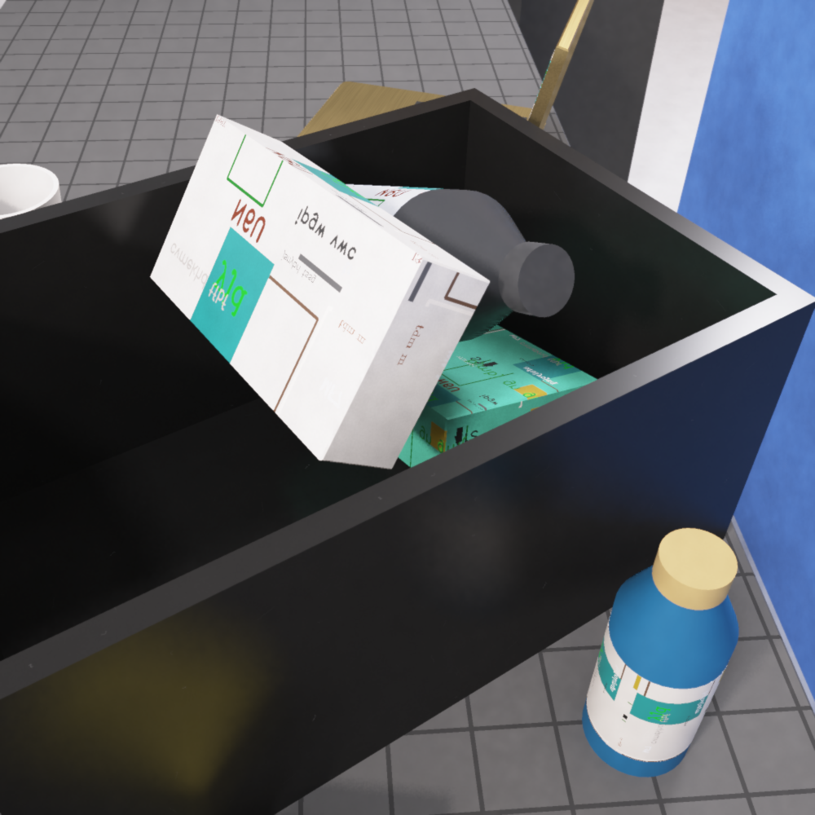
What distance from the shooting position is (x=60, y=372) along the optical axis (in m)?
0.51

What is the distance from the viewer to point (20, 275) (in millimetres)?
467

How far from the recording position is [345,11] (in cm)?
112.5

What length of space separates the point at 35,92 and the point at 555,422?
0.80 metres

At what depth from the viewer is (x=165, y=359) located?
21.65 inches

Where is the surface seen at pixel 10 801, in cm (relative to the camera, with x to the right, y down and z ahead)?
(-12.8, 12.7, 30.1)

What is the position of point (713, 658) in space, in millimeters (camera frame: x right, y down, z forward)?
(122, 100, 371)

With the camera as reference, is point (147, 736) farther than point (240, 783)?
No

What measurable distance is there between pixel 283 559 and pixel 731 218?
3.847ft

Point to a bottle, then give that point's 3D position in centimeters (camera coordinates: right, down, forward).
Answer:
(663, 655), at (10.2, 9.9, 37.1)

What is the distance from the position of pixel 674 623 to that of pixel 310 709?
0.15 m

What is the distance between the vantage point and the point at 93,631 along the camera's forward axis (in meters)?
0.29

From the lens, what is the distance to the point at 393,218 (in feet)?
1.36

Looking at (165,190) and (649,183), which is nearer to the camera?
(165,190)

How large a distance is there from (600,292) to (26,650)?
0.36m

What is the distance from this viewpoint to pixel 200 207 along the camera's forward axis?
1.511 ft

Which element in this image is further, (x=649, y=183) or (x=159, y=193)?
(x=649, y=183)

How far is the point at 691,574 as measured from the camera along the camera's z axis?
35.6cm
